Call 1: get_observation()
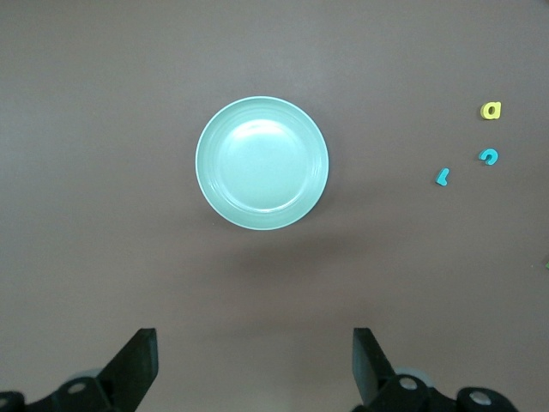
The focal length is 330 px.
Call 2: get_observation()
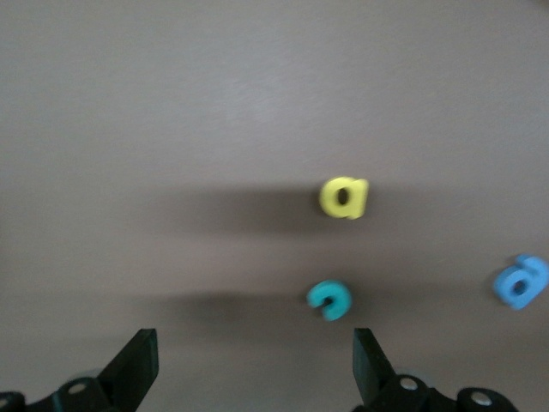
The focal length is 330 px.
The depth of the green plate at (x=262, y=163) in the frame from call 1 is 51 centimeters.
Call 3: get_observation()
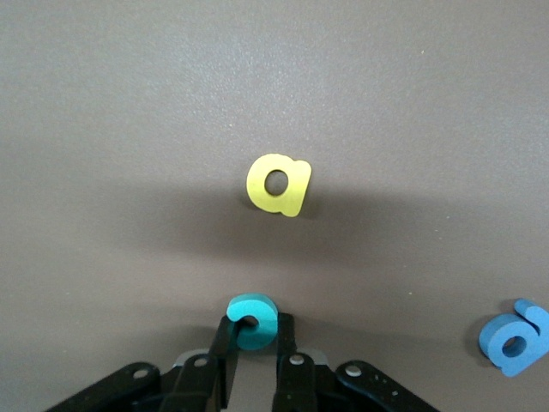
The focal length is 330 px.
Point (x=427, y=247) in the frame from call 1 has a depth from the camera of 54 centimeters.
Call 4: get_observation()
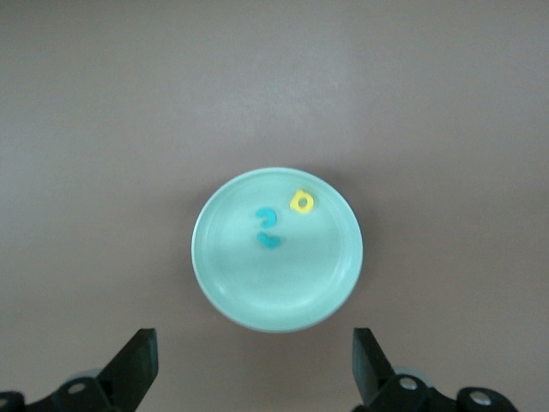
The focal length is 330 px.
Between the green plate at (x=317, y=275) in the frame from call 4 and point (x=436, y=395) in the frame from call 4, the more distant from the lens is the green plate at (x=317, y=275) in the frame from call 4.
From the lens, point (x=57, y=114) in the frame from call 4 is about 37 centimeters away.
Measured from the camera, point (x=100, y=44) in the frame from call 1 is 48 centimeters away.
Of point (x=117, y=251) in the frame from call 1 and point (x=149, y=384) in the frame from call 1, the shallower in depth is point (x=149, y=384) in the frame from call 1.
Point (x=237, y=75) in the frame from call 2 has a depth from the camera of 20 centimeters.
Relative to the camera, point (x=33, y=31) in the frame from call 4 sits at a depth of 36 centimeters.
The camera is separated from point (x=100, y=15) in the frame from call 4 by 35 centimeters.
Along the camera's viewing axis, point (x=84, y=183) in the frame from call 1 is 52 centimeters out.
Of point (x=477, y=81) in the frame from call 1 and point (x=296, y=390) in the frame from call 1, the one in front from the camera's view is point (x=477, y=81) in the frame from call 1.
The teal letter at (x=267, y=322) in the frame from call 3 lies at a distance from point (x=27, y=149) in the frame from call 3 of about 13 centimeters.
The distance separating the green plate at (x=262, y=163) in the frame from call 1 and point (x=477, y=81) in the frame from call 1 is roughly 34 centimeters.
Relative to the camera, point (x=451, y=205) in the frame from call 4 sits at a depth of 40 centimeters.
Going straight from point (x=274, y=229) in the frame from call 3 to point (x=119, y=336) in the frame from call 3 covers 9 centimeters.
